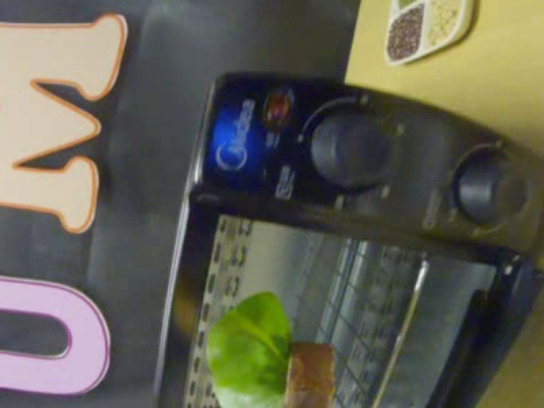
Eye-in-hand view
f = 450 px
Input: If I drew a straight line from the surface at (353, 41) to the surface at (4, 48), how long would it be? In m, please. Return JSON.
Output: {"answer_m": 0.537}
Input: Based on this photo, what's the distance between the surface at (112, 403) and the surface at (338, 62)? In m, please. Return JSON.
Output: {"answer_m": 0.776}
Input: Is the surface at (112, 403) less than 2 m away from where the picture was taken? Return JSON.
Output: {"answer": true}
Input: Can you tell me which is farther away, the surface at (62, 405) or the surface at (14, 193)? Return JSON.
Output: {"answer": "surface at (62, 405)"}
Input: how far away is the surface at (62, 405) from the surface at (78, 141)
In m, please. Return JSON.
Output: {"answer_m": 0.552}
